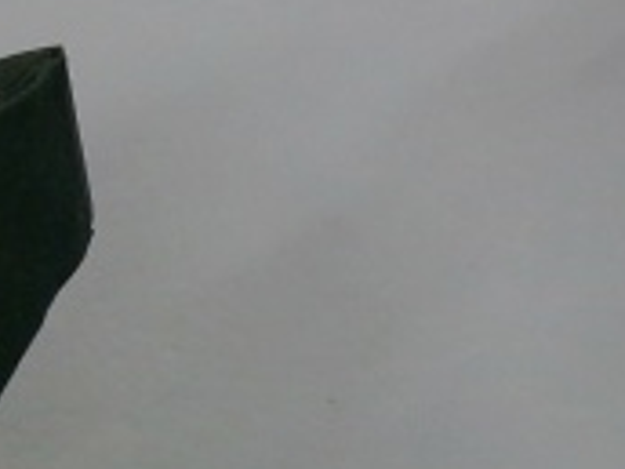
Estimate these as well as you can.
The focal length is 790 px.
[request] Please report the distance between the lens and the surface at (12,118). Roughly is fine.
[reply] 83 millimeters.
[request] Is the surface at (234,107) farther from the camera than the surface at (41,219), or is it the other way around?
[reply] The surface at (234,107).
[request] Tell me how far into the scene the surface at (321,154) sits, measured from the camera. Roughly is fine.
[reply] 251 millimeters.
